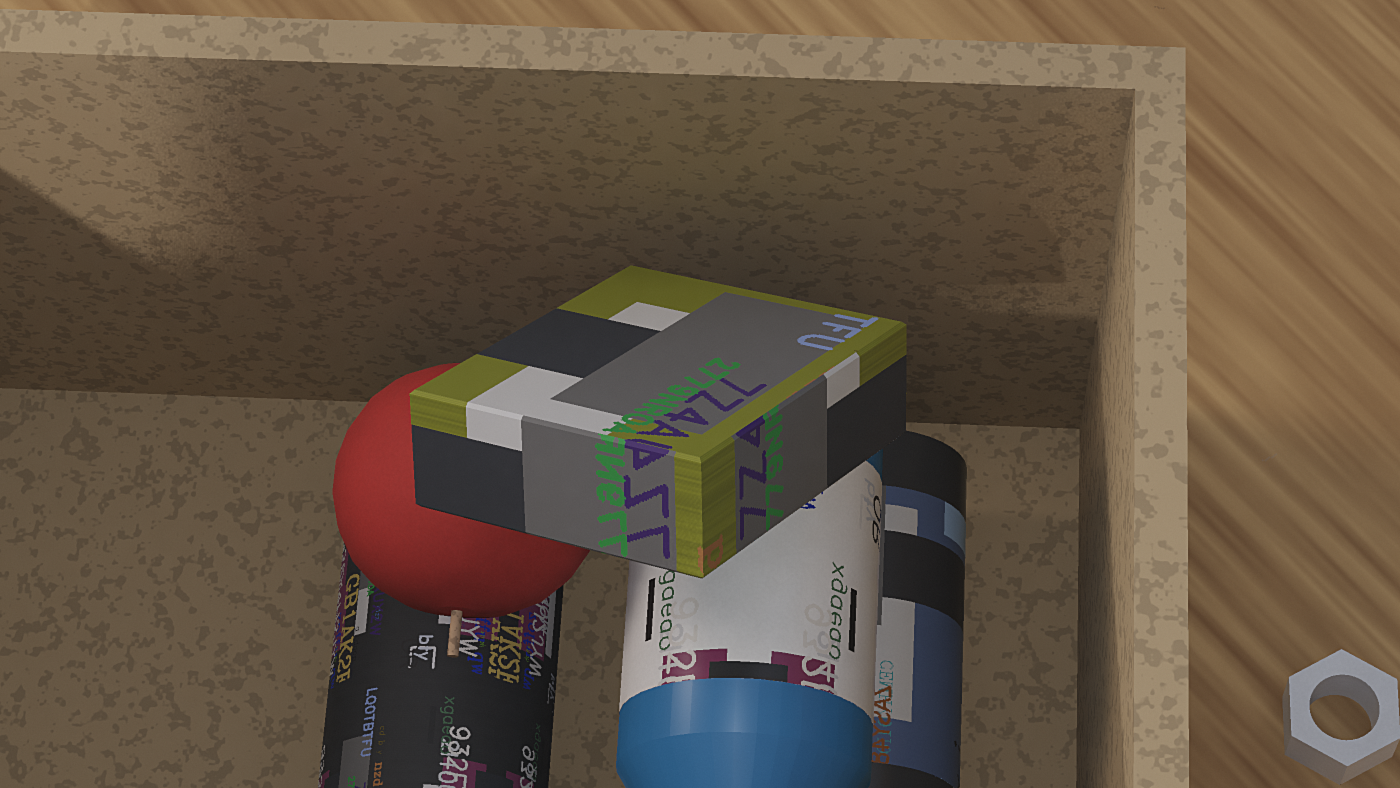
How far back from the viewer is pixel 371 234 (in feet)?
2.690

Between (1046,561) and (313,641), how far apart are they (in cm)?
18.1

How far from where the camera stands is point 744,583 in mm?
774

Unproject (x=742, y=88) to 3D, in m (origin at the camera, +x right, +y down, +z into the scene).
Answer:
(0.009, -0.064, 0.751)

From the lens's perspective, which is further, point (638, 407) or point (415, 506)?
point (415, 506)

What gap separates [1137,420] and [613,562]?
20.6 centimetres

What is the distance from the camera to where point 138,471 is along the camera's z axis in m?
0.895

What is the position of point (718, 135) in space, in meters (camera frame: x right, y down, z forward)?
(0.004, -0.056, 0.770)

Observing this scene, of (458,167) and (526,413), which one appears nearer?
(526,413)

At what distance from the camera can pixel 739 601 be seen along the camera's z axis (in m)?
0.772

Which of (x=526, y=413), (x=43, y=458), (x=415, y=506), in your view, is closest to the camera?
(x=526, y=413)

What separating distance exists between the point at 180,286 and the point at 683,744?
0.585ft

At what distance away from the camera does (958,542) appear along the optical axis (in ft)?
2.774

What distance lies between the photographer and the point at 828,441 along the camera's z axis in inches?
29.27

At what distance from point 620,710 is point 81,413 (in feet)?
0.629

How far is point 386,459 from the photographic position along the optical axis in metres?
0.776

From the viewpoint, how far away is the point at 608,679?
0.868 m
